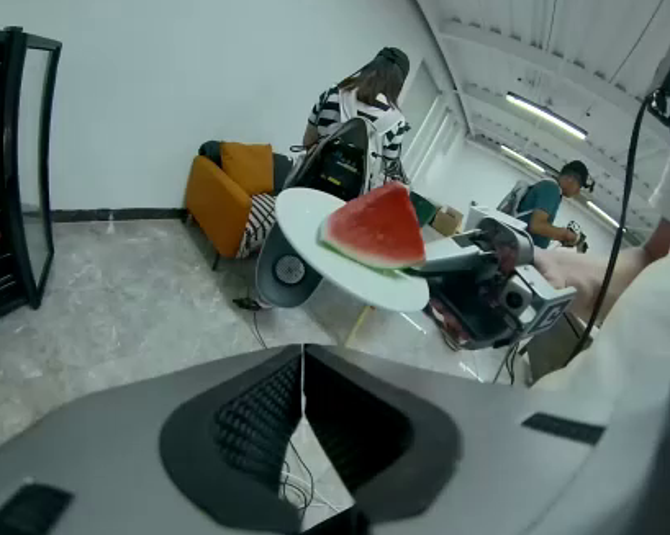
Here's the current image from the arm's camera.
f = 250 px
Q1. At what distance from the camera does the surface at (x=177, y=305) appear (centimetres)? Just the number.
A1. 112.7

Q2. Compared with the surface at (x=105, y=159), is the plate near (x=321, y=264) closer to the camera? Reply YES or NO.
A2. YES

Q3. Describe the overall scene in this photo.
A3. A gripper's dark jaws are in the foreground of a bright room with pale walls and a grey floor. Ahead of them is a white plate with a wedge of watermelon on it, next to some grey and black equipment. Two people wearing caps and backpacks are further back, and an orange seat stands near the wall.

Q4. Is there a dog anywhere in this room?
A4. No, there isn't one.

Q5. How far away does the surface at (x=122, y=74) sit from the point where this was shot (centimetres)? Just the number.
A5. 75.3

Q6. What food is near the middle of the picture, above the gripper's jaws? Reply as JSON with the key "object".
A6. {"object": "watermelon slice"}

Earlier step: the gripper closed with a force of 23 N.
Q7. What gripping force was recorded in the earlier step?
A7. 23 N

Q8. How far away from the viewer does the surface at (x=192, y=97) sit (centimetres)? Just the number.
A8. 111.3

